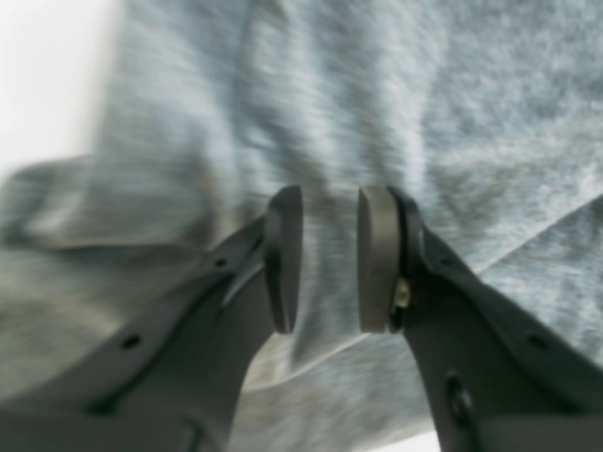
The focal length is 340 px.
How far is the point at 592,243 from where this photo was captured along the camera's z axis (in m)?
0.11

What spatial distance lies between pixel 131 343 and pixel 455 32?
0.392 feet

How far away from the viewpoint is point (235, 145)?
11.2 centimetres

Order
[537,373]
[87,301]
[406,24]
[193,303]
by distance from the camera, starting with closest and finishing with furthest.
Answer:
[537,373] < [193,303] < [406,24] < [87,301]

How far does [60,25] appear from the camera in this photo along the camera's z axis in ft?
0.42

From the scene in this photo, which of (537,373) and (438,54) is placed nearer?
(537,373)

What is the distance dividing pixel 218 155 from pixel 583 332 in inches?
5.66

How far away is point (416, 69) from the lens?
0.11 metres

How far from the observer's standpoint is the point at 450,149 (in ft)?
0.37

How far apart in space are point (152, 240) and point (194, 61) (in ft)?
0.20

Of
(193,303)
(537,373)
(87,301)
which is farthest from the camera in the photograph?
(87,301)

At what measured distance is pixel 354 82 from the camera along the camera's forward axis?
0.363ft

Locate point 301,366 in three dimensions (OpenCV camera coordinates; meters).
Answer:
(0.000, 0.054, 0.130)

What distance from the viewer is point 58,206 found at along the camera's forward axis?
0.419 ft

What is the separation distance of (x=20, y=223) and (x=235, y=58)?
0.10 m

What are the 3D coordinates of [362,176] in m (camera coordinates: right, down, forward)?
(0.021, -0.017, 0.117)

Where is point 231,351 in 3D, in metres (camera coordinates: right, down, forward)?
(-0.016, 0.029, 0.080)

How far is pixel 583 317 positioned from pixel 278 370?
11.4 centimetres

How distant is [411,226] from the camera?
84 millimetres

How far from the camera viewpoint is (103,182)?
0.12m

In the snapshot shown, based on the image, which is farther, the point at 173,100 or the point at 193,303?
the point at 173,100

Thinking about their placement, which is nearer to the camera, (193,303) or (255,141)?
(193,303)

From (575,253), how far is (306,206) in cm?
9.8
